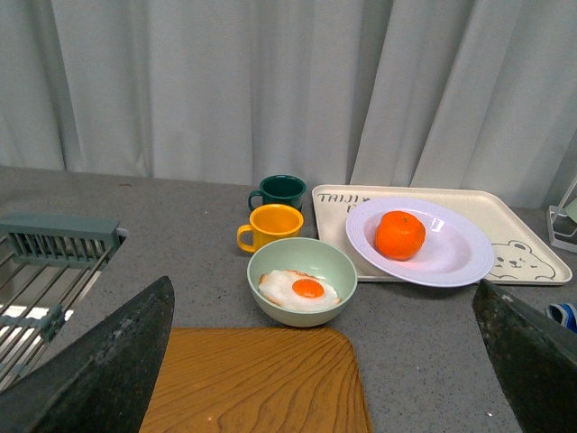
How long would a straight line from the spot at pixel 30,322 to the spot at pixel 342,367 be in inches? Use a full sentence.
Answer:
The Euclidean distance from the spot at pixel 30,322 to the spot at pixel 342,367 measures 16.4 inches.
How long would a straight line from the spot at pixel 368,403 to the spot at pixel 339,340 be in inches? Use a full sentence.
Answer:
The Euclidean distance from the spot at pixel 368,403 to the spot at pixel 339,340 measures 2.9 inches.
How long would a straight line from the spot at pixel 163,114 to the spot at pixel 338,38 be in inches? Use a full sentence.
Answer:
The Euclidean distance from the spot at pixel 163,114 to the spot at pixel 338,38 measures 13.4 inches.
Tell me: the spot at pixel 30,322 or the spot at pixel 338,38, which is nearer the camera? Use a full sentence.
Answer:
Checking the spot at pixel 30,322 against the spot at pixel 338,38, the one with less depth is the spot at pixel 30,322.
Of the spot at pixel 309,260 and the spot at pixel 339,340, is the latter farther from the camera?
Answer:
no
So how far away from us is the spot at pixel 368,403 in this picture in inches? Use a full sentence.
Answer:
The camera sees the spot at pixel 368,403 at a depth of 14.1 inches.
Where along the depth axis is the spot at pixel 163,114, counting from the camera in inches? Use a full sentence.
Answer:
The image puts the spot at pixel 163,114 at a depth of 26.3 inches.
